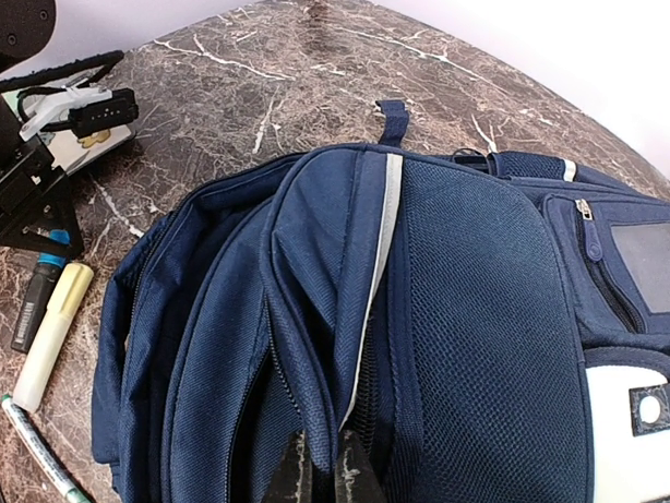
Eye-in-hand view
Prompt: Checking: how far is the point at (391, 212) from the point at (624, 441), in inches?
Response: 6.5 inches

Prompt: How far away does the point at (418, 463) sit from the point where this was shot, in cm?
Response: 10.4 centimeters

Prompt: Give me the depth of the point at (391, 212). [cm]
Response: 15.3 centimeters

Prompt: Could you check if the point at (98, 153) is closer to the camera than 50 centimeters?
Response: yes

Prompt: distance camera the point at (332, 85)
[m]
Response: 0.387 meters

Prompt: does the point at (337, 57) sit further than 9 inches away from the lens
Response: yes

